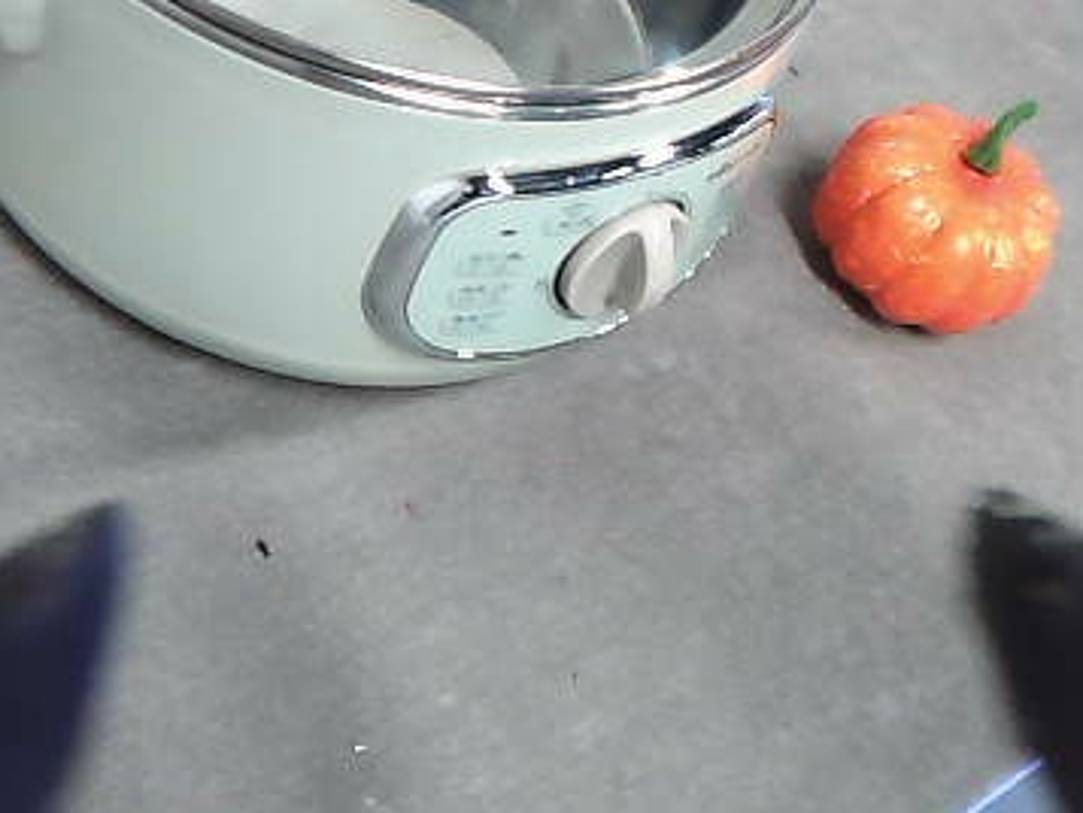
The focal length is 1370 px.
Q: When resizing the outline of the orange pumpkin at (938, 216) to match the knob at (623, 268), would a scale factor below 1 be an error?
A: no
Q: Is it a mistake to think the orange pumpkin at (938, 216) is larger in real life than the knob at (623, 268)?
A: no
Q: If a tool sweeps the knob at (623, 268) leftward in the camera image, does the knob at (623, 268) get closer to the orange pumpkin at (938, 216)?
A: no
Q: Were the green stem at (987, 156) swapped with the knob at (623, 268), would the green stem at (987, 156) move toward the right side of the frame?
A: no
